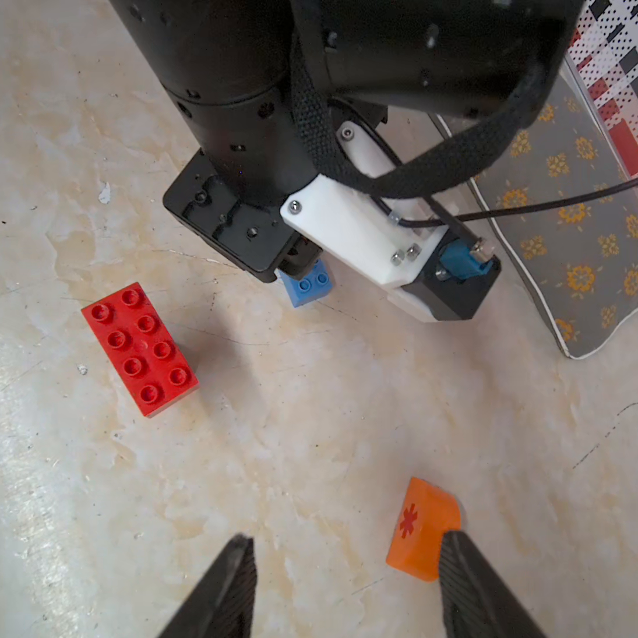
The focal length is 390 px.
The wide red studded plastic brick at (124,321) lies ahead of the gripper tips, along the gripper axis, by 133 mm.
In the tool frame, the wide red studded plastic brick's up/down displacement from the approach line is 2 mm up.
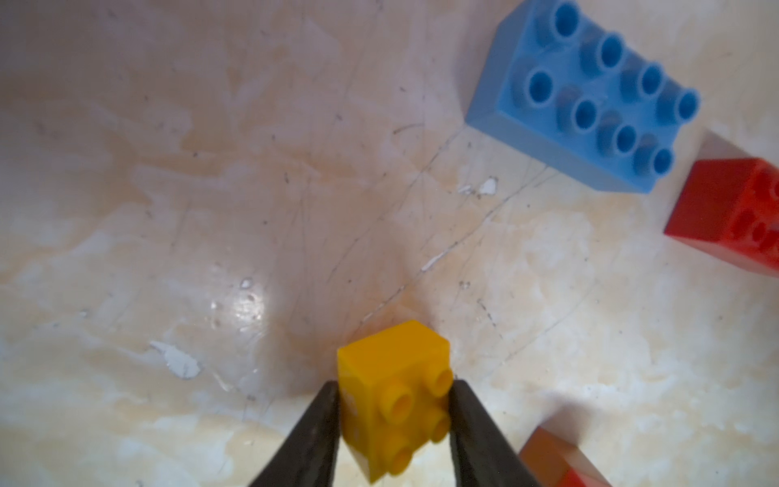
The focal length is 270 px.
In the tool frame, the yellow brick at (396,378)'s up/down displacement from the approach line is 18 mm up.
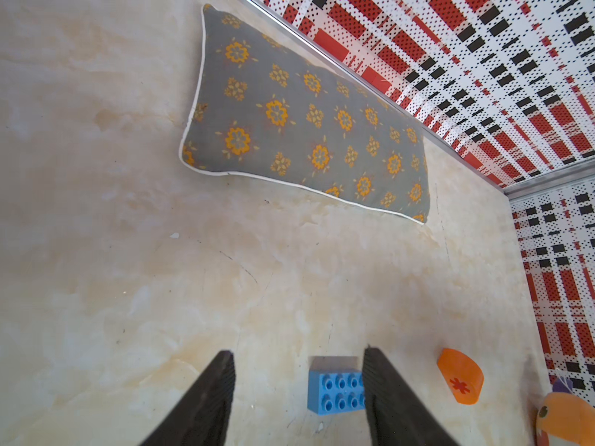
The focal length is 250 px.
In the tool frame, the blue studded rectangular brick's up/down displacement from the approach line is 159 mm down.
